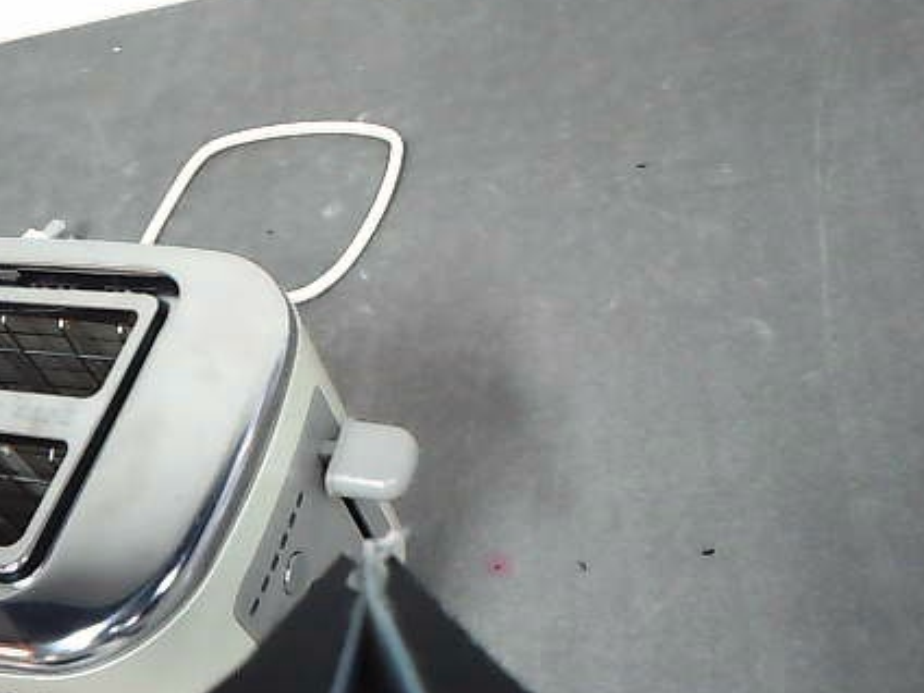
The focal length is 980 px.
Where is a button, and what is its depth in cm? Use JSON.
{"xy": [371, 458], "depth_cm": 32.4}
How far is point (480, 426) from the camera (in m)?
0.480
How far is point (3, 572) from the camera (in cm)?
27.2
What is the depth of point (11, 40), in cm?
81.8
